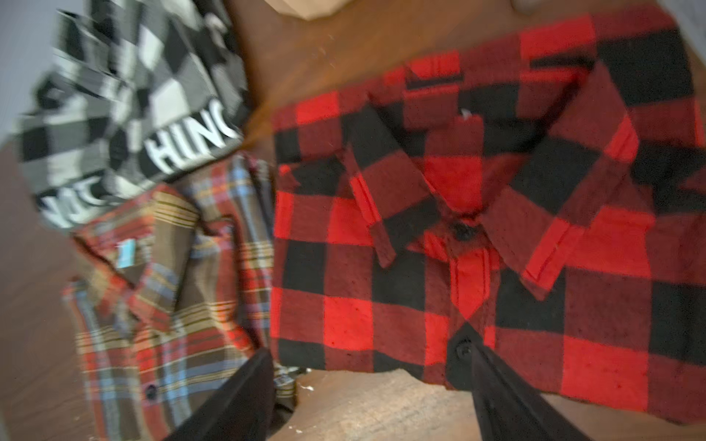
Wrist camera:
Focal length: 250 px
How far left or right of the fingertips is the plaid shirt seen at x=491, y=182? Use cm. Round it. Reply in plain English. The left/right gap between the gripper fingers and the plaid shirt seen at x=491, y=182 measures 10 centimeters to the right.
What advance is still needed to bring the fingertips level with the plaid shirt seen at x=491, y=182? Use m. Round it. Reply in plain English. The along-axis distance from the fingertips to the plaid shirt seen at x=491, y=182 works out to 0.11 meters.
